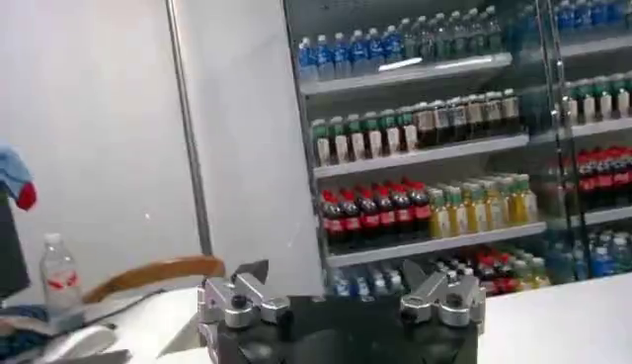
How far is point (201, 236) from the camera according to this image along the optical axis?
1839mm

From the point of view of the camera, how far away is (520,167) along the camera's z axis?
140.8 cm

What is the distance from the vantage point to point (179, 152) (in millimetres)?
1844

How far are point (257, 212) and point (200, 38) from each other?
1038 millimetres

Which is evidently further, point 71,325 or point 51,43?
point 51,43

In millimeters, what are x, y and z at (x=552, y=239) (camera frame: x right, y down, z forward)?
(945, 216, 1297)

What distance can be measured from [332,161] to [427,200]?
1.357ft

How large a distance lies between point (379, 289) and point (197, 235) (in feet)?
3.577

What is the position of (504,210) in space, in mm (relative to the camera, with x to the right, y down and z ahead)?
(759, 98, 1315)

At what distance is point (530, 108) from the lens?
1296mm

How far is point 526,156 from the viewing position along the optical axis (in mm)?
1360

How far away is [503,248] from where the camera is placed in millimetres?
1455

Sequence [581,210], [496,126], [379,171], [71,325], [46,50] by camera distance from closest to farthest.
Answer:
[71,325] → [581,210] → [496,126] → [379,171] → [46,50]

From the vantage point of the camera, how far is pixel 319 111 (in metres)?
1.575

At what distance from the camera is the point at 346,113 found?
1.604 metres

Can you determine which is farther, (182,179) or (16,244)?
(182,179)

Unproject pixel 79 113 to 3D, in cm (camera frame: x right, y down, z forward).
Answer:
(-134.5, -41.1, 183.0)

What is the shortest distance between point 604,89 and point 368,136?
1.021 metres

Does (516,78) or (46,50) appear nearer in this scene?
(516,78)

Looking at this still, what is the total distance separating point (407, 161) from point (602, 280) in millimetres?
789

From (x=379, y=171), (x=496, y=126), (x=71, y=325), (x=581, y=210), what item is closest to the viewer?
(x=71, y=325)

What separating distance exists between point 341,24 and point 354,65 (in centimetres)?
18.6

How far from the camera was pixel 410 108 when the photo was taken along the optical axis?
1.352 meters
